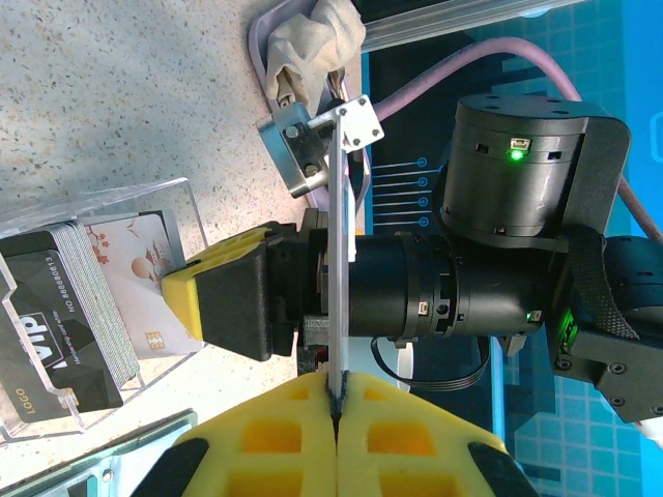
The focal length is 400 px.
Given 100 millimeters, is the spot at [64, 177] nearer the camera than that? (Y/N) N
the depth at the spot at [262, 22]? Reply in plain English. The spot at [262, 22] sits about 412 millimeters away.
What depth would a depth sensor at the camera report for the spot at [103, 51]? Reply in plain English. 258 millimeters, roughly.
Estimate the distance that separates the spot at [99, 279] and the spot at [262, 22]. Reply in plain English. 334 millimeters or so.
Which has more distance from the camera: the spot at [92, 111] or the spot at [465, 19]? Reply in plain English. The spot at [465, 19] lies farther out.
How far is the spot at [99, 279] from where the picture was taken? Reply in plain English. Looks like 191 millimeters.
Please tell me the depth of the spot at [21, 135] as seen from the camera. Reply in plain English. 213 millimeters from the camera.
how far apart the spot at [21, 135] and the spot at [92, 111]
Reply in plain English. ~48 millimeters
